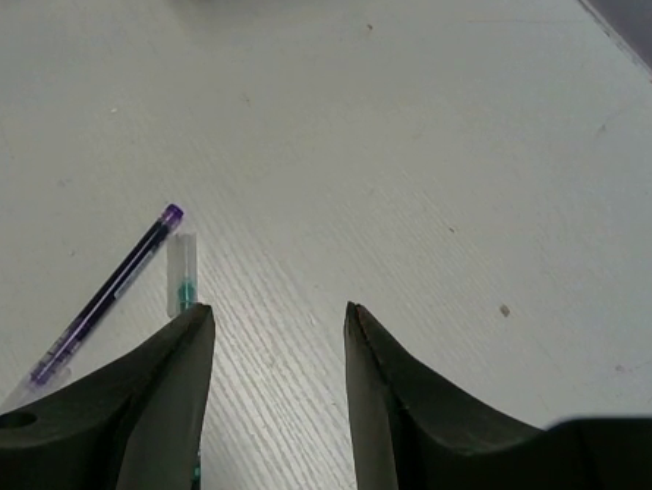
Input: I'd like the distance from the camera to point x=95, y=223. Answer in a sentence.
Output: The depth of point x=95, y=223 is 299 mm.
Input: I'd like the distance from the camera to point x=531, y=379. Answer in a sentence.
Output: The depth of point x=531, y=379 is 318 mm.
Input: I'd like the distance from the camera to point x=475, y=415. Answer in a sentence.
Output: The depth of point x=475, y=415 is 80 mm.
Input: I'd like the distance from the camera to point x=138, y=138. Answer in a sentence.
Output: The depth of point x=138, y=138 is 324 mm.
Input: I'd like the distance from the camera to point x=321, y=93. Answer in a sentence.
Output: The depth of point x=321, y=93 is 363 mm.
